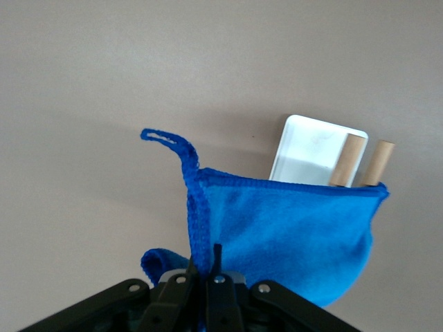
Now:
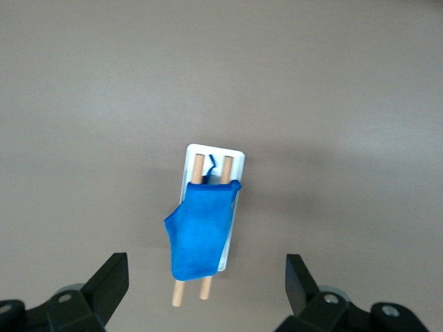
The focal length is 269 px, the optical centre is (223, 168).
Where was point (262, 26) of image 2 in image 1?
out of view
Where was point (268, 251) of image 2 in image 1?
[372, 266]
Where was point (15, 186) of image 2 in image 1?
[37, 152]
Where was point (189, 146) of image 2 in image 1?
[290, 117]
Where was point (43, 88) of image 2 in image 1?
[79, 10]
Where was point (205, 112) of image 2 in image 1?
[318, 67]
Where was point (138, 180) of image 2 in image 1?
[207, 159]
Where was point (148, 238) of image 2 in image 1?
hidden
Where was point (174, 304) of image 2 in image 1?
out of view
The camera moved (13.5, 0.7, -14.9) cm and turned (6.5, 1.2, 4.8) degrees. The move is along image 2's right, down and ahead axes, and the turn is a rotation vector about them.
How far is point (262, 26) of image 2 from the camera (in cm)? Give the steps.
In image 1: out of view, so can't triangulate
Depth by eye ~ 48.0 cm
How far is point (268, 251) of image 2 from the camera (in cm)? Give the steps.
In image 1: (372, 266)
Lens distortion: small
Corrected for the turn = (372, 266) rotated by (-6.5, -1.2, -4.8) degrees = (381, 287)
Shift in x = 381 - 268 = 113 px
Pixels from centre = 381 - 223 = 158 px
Depth = (focal length * move right - pixels from centre * move ahead) / shift = (269 * 13.5 - 158 * (-14.9)) / 113 = (3631.5 - (-2354.2)) / 113 = 5985.7 / 113 = 53.0 cm
